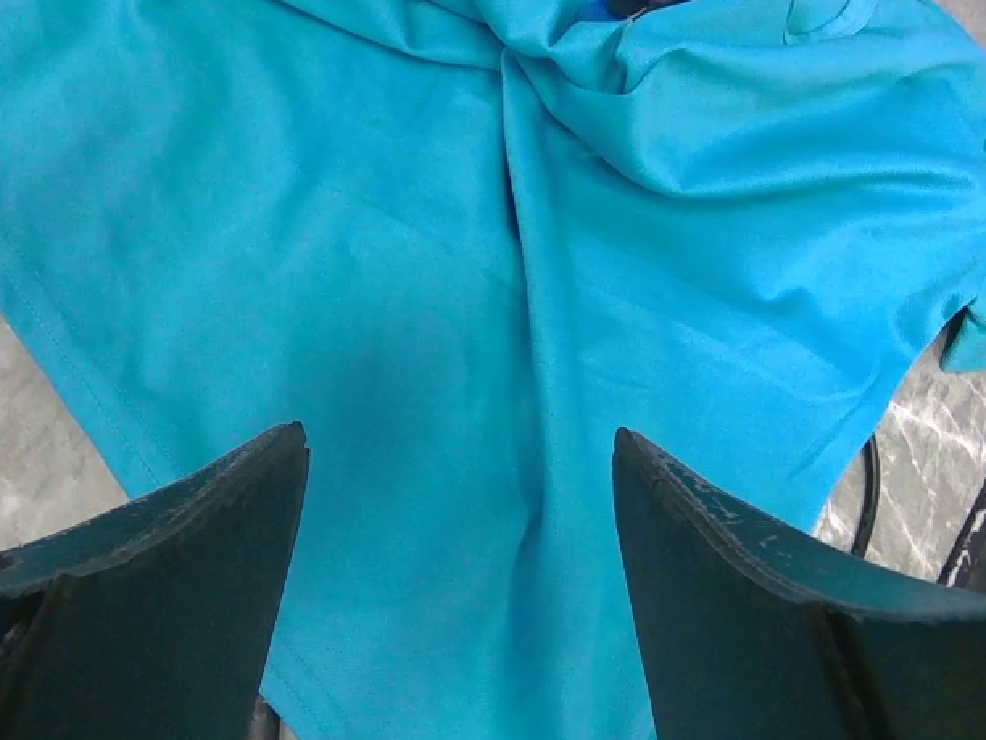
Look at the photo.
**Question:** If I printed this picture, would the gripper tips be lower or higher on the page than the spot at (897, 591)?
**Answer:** In the picture, the gripper tips appear higher than the spot at (897, 591).

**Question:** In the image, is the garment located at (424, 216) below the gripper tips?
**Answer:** No.

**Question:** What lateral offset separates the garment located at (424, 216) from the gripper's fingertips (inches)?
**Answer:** Looks like 0.8 inches to the left.

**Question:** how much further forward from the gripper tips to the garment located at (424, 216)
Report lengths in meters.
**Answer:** It's 0.149 meters.

